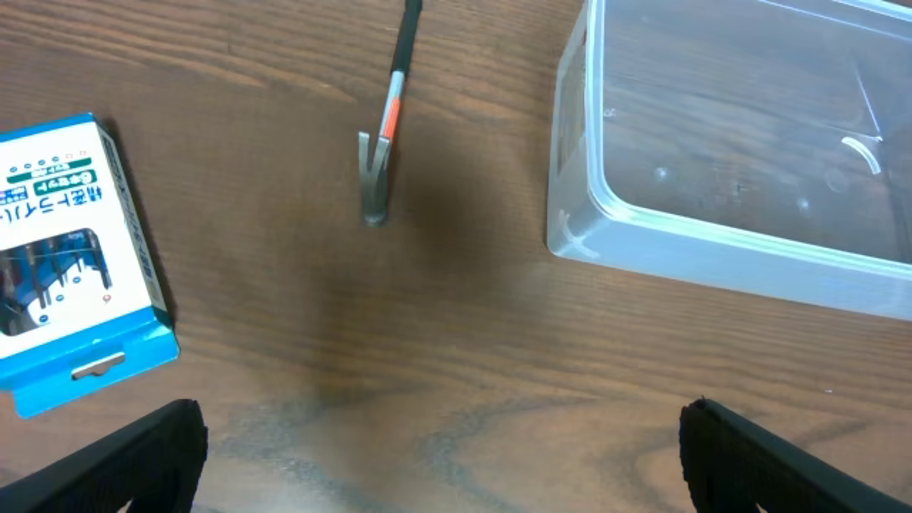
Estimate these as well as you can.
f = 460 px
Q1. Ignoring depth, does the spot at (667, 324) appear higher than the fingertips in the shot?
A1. yes

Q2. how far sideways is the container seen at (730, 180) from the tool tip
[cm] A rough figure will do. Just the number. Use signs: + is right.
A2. 20

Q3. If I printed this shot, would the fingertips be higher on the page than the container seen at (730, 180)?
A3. no

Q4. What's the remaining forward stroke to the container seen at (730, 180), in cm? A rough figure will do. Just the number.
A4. 27

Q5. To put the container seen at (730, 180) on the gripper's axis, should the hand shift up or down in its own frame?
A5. down

